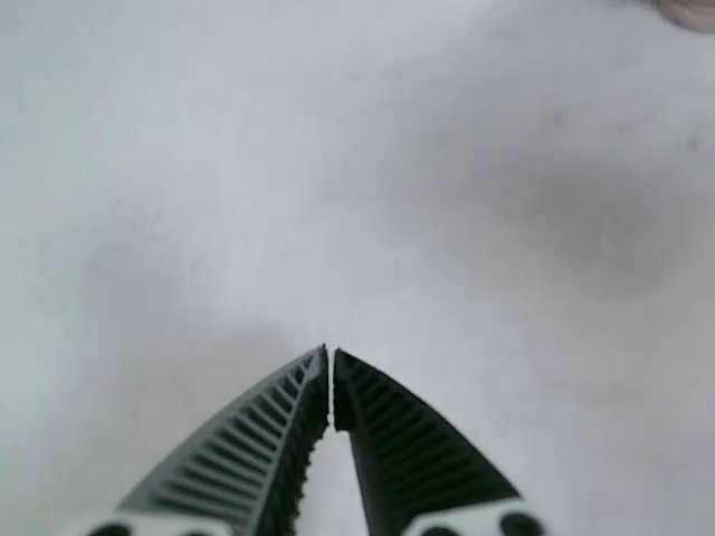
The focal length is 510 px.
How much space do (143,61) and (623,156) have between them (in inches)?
7.08

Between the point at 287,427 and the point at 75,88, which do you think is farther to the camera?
the point at 75,88

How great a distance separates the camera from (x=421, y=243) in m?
0.172

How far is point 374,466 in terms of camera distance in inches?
3.76

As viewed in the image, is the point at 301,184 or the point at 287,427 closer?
the point at 287,427

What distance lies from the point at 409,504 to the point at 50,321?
154 mm

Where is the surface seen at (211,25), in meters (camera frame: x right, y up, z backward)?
(-0.053, 0.093, -0.200)

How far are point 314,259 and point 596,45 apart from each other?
0.122 m

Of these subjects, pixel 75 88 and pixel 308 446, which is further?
pixel 75 88

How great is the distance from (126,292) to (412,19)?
0.473ft

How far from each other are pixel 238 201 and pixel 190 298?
0.039 m

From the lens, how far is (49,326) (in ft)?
0.604

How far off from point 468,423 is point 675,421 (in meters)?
0.060

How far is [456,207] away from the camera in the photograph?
172 mm

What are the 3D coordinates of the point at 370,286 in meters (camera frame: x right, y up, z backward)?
(0.008, -0.008, -0.171)

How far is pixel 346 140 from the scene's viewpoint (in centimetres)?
18.3

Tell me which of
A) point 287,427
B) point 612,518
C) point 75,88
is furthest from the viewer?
point 75,88

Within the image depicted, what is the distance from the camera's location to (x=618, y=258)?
0.162 m

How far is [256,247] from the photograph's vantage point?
0.589 ft

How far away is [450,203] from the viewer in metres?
0.173

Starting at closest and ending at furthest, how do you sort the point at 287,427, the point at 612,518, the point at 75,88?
the point at 287,427
the point at 612,518
the point at 75,88

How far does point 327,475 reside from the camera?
0.158m

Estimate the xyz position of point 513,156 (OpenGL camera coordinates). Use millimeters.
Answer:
(57, 36, -173)
